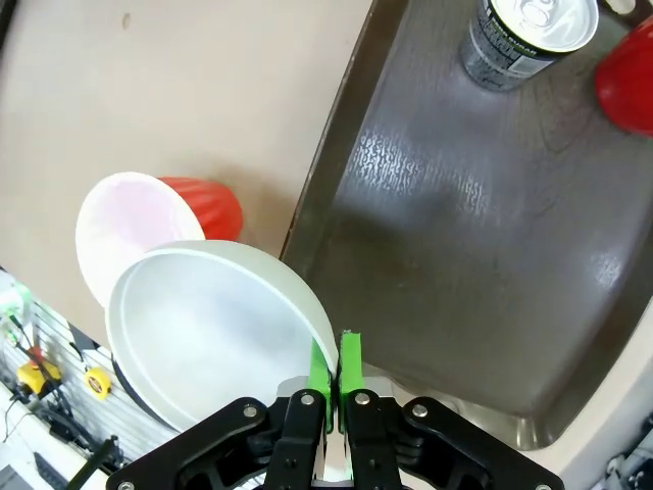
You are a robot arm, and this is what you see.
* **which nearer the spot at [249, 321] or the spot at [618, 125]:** The spot at [249, 321]
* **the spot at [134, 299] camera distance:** 14.7 cm
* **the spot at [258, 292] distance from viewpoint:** 14.9 cm
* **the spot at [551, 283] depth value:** 24.8 cm
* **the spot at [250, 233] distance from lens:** 29.2 cm
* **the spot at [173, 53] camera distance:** 26.4 cm
